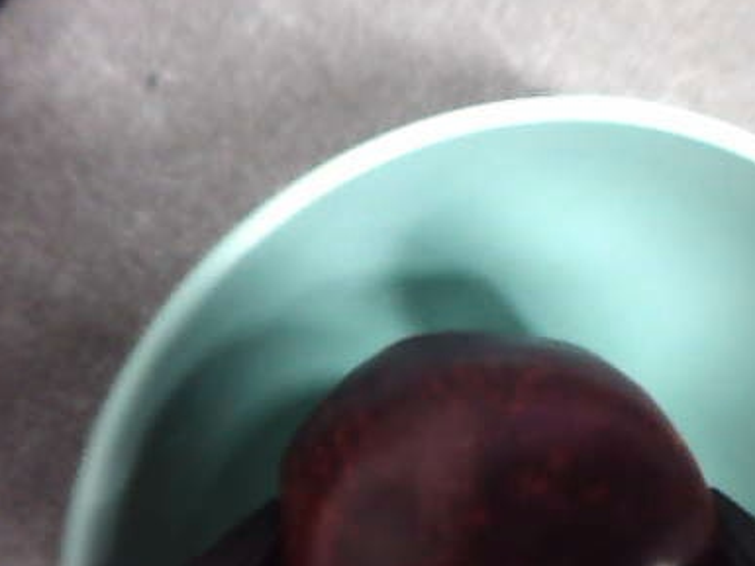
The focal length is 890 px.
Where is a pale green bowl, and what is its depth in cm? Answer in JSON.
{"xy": [648, 235], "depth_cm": 14.8}
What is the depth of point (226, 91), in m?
0.163
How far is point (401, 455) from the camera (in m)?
0.101
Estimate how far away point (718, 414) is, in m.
0.163
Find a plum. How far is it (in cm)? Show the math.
Position in the image: (499, 521)
Endpoints: (285, 554), (710, 554)
Apparent span = 710 - 285 = 425 px
Actual span ≈ 5.0 cm
Distance from the camera = focal length × actual span / apparent span = 890 × 5.0 / 425 = 10.5 cm
